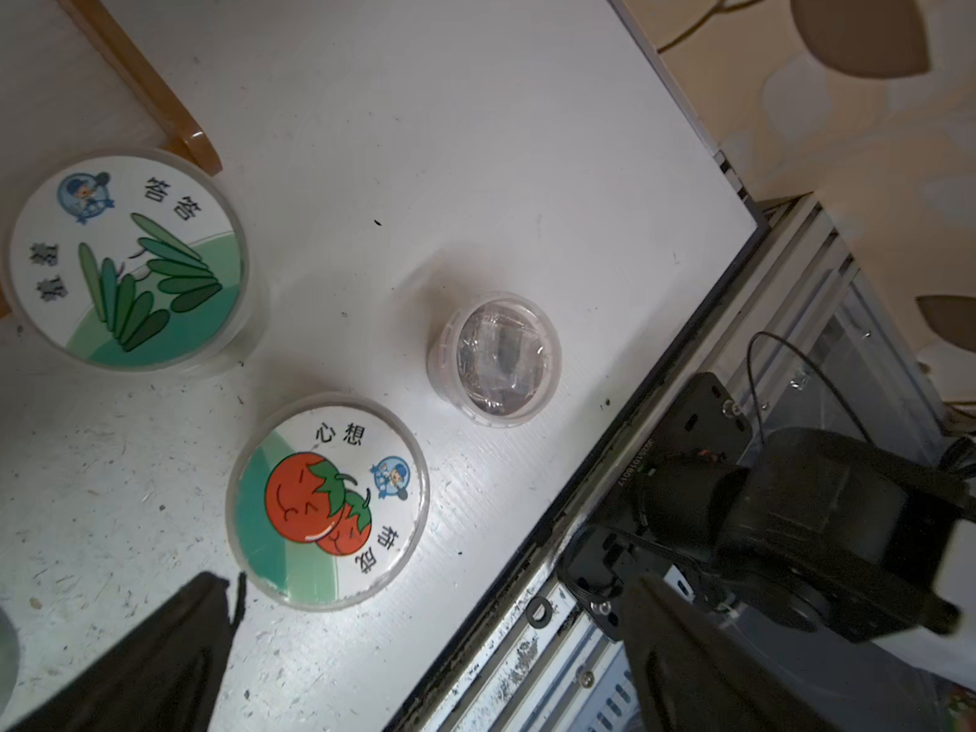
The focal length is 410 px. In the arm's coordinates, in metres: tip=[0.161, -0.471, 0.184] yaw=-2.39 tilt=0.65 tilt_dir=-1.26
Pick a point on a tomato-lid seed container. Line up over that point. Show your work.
Tomato-lid seed container: at (329, 502)
Spot straight below the gripper: (369, 512)
Offset right in the picture ~ -0.017 m
Offset up in the picture ~ 0.005 m
Picture right, in the arm's axes = (cos(yaw), sin(yaw)) = (cos(-2.39), sin(-2.39)) = (-0.731, -0.683)
Picture up, in the arm's axes = (-sin(yaw), cos(yaw)) = (0.683, -0.731)
Move = offset right * picture right + offset up * picture up = -0.017 * (-0.731, -0.683) + 0.005 * (0.683, -0.731) = (0.016, 0.008) m
Target = tip + move = (0.161, -0.471) + (0.016, 0.008) = (0.177, -0.463) m
Distance to move = sqrt(0.016**2 + 0.008**2) = 0.018 m
Lined up to begin with (within 0.02 m)? 0.018 < 0.02, so yes
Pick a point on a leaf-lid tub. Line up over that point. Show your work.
Leaf-lid tub: at (123, 261)
Spot straight below the gripper: (369, 512)
Offset right in the picture ~ -0.093 m
Offset up in the picture ~ 0.091 m
Picture right, in the arm's axes = (cos(yaw), sin(yaw)) = (cos(-2.39), sin(-2.39)) = (-0.731, -0.683)
Picture up, in the arm's axes = (-sin(yaw), cos(yaw)) = (0.683, -0.731)
Move = offset right * picture right + offset up * picture up = -0.093 * (-0.731, -0.683) + 0.091 * (0.683, -0.731) = (0.130, -0.003) m
Target = tip + move = (0.161, -0.471) + (0.130, -0.003) = (0.291, -0.474) m
Distance to move = sqrt(0.130**2 + (-0.003)**2) = 0.130 m
Lined up to begin with (within 0.02 m)? 0.130 >= 0.02, so no
